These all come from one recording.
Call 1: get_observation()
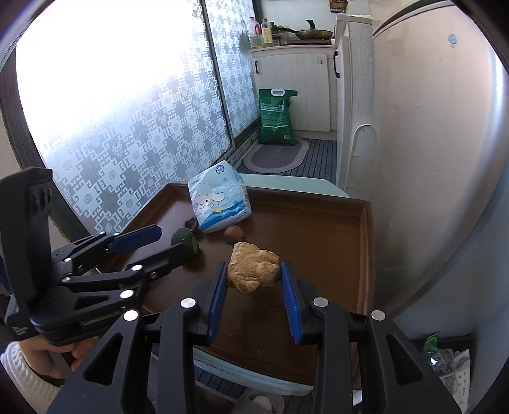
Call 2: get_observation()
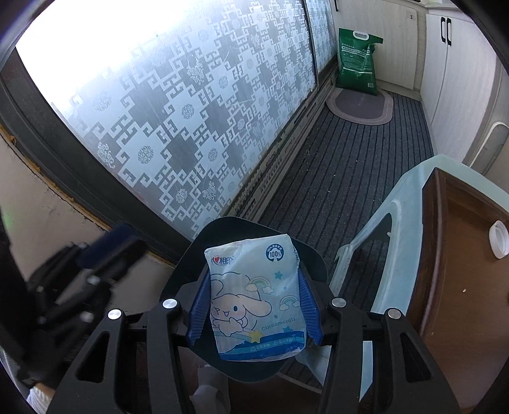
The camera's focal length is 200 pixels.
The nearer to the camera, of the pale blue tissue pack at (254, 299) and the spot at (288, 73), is the pale blue tissue pack at (254, 299).
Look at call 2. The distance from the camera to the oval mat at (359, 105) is 83 cm.
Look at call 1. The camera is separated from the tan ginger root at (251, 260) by 12 cm.
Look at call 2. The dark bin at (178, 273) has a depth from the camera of 30 cm.
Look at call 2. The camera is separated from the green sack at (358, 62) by 75 cm.
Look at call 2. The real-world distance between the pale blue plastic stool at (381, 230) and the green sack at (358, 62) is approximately 113 cm.
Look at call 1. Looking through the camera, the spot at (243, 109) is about 125 cm away.
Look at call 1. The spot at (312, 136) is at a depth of 136 cm.
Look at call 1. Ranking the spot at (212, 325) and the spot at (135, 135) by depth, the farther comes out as the spot at (135, 135).
